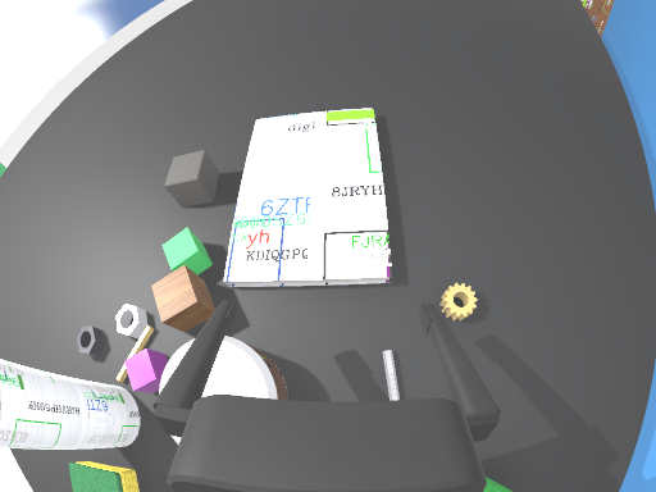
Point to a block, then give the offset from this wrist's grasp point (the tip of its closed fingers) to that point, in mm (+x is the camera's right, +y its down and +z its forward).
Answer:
[182, 300], offset (-102, 4, 33)

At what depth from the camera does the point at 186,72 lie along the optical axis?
0.42 metres

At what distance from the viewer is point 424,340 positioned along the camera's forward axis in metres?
0.20

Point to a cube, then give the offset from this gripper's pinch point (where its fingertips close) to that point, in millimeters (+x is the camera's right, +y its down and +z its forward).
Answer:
(146, 370), offset (-131, 55, 19)

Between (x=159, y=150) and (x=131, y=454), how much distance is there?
0.33 m

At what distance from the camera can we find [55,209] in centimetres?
31.9

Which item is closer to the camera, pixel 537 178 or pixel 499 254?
pixel 499 254

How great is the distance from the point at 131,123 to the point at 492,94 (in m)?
0.50

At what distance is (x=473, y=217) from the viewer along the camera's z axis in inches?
9.26

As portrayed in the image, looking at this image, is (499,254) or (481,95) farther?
(481,95)

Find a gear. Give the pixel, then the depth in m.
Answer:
[461, 295], 0.202 m

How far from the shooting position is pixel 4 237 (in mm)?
322

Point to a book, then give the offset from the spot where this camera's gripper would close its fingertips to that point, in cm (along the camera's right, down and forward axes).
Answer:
[311, 204], offset (-1.3, -6.8, 8.1)

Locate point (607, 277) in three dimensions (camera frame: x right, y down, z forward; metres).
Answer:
(0.247, 0.028, 0.192)

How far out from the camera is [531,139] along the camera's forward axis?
0.881ft

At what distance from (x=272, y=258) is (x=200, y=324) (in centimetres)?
7.8

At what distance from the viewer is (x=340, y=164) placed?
0.26 m

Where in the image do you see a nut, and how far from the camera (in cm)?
(127, 318), 22.5 cm

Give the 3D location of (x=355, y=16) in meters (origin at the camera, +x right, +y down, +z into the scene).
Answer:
(0.049, -0.409, 0.441)

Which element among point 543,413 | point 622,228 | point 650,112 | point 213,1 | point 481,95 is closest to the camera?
point 543,413

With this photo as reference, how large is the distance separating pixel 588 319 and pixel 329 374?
0.21 meters

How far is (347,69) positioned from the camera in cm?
35.1
